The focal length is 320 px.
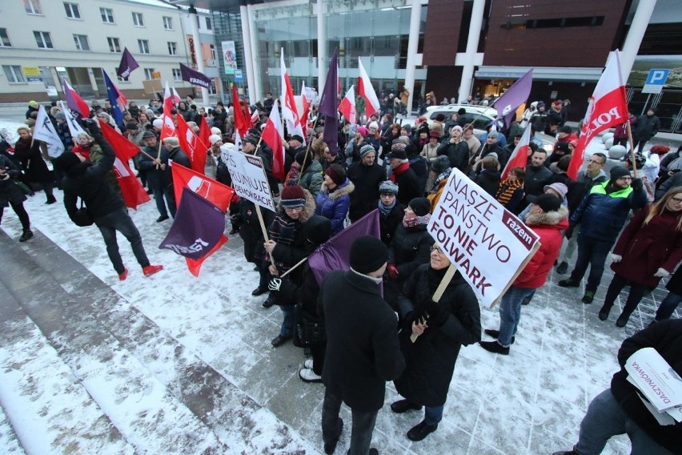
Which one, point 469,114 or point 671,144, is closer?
point 469,114

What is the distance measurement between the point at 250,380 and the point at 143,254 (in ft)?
10.5

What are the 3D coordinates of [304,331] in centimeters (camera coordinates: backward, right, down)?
(-316, -36, 102)

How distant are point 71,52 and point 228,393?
46.5 metres

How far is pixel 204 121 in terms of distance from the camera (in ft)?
26.3

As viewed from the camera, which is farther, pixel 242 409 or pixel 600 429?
pixel 242 409

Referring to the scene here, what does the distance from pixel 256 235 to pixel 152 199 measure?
607cm

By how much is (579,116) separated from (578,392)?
2527 centimetres

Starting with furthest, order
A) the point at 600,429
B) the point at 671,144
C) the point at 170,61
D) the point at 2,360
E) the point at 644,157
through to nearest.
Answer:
1. the point at 170,61
2. the point at 671,144
3. the point at 644,157
4. the point at 2,360
5. the point at 600,429

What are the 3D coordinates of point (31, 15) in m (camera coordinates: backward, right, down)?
(-31.69, -30.48, -20.86)

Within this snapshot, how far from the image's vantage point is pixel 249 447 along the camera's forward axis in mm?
2936

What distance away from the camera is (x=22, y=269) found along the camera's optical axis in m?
5.59

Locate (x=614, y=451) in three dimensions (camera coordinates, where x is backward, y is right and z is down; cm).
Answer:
(-295, 251, 205)

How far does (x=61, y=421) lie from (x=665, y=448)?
15.8ft

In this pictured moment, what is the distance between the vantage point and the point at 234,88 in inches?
344

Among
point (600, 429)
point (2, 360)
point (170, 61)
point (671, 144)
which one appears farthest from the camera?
point (170, 61)

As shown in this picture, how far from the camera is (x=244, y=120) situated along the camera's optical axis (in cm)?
905

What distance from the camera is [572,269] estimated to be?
19.7ft

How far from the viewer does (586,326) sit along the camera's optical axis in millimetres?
4508

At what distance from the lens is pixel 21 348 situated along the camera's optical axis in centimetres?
390

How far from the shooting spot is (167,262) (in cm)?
591

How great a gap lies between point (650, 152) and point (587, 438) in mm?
7683

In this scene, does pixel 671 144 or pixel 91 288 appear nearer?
pixel 91 288
